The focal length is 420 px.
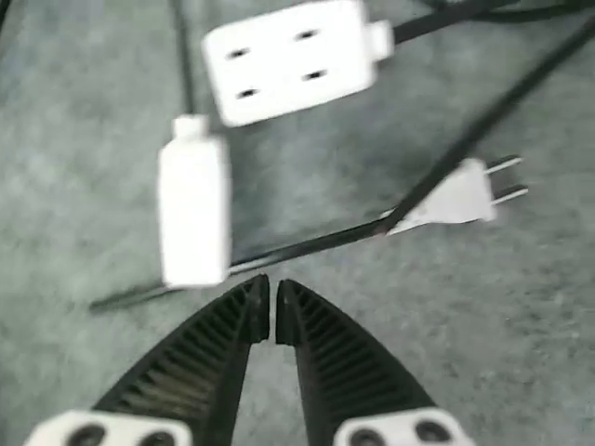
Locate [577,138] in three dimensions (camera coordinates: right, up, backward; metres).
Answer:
(0.102, 0.032, -0.159)

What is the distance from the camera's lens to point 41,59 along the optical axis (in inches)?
5.91

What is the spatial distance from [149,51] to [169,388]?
0.387ft

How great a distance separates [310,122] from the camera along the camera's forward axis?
0.157 meters

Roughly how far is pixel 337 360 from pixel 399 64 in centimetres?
10.7

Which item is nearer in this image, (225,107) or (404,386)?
(404,386)

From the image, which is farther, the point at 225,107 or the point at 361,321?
the point at 361,321

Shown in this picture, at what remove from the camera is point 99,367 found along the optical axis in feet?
0.624

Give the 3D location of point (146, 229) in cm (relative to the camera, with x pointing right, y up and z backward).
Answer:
(-6.5, -0.3, -17.0)

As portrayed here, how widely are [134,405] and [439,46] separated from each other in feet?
0.469

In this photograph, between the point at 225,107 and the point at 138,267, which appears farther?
the point at 138,267

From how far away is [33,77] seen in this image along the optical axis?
5.98 inches

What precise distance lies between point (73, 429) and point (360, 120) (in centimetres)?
12.8

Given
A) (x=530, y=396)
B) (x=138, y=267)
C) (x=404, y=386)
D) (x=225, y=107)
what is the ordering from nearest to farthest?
(x=404, y=386)
(x=225, y=107)
(x=138, y=267)
(x=530, y=396)

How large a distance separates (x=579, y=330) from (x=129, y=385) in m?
0.186

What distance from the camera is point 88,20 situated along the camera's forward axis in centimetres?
14.6

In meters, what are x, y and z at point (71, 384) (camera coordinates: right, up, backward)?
(-0.108, -0.074, -0.193)

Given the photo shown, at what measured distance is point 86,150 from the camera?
0.160 meters

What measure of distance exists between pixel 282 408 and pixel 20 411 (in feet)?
0.408

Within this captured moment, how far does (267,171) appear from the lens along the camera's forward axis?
0.163 meters

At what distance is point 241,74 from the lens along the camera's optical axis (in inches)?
5.26

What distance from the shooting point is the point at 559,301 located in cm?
18.0

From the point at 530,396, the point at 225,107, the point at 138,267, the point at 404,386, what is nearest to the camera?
the point at 404,386
